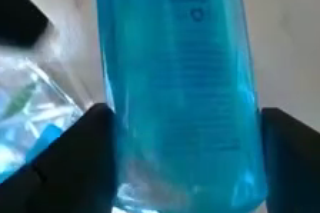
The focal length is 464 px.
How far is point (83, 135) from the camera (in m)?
0.088
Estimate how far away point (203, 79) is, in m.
0.101
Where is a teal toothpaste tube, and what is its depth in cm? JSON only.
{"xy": [177, 66], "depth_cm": 10.1}
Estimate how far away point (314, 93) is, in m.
0.194
